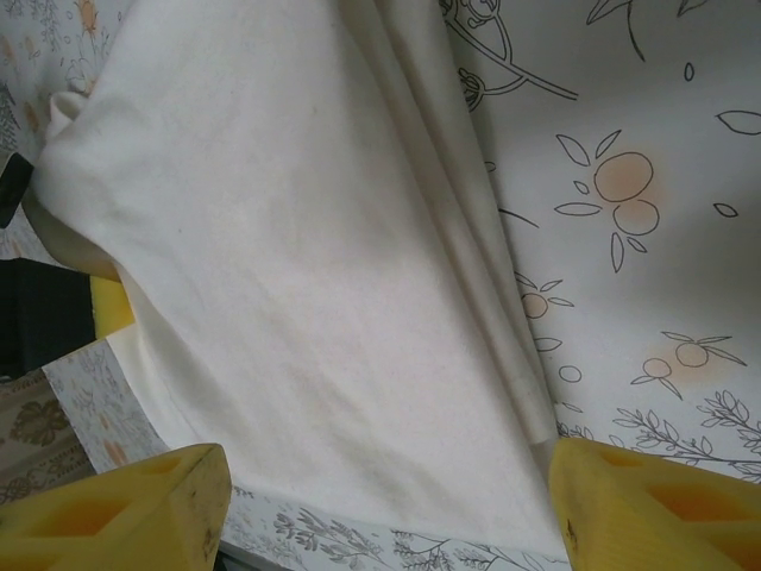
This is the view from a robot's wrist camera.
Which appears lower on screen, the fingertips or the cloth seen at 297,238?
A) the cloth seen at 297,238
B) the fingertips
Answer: B
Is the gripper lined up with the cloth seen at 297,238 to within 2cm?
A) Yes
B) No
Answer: B
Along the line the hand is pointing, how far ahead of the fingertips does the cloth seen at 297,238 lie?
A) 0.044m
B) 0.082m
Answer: B
